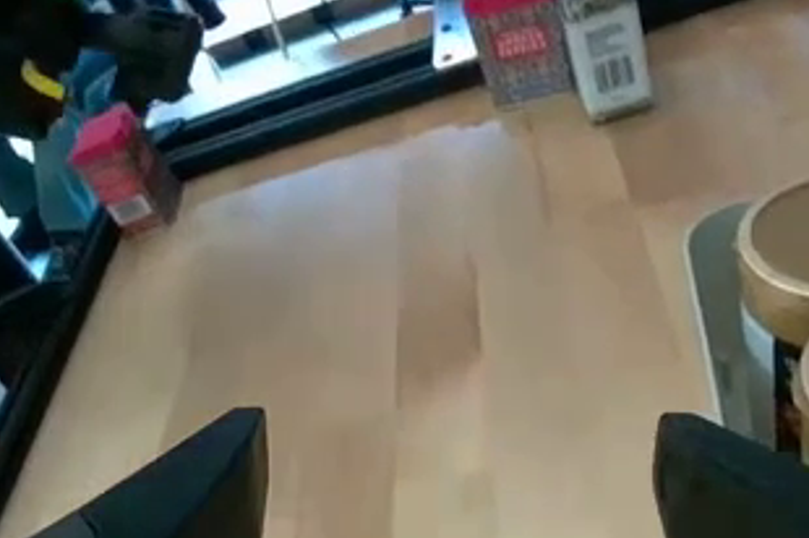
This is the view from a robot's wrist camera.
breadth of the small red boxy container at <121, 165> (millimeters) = 57
